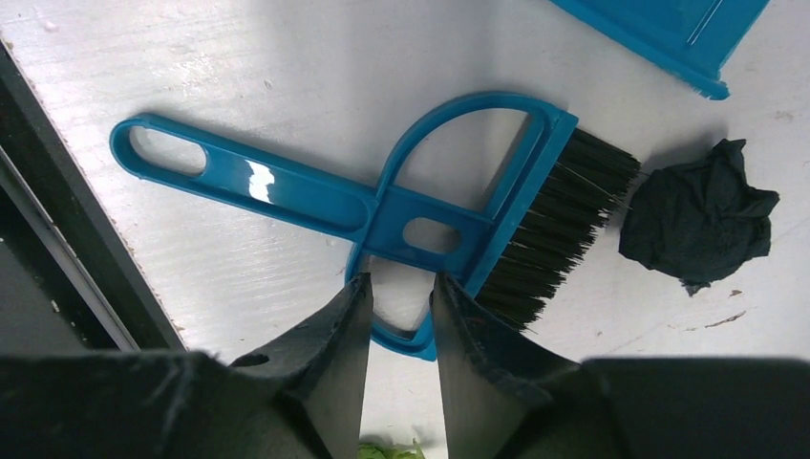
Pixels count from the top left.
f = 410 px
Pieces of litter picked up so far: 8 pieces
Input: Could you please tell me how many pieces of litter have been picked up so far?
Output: So far, 8 pieces of litter have been picked up.
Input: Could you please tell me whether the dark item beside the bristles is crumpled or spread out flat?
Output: Crumpled into a wad
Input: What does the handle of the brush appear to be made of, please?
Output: Blue plastic
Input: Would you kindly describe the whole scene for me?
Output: A blue hand brush lies on a scuffed, pale surface, with a crumpled dark item near its bristles. Part of another blue object shows at the top right, and a bit of something green is visible at the bottom. The dark gripper fingers reach in from the lower edge.
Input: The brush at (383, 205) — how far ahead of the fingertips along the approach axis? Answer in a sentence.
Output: It's 0.5in.
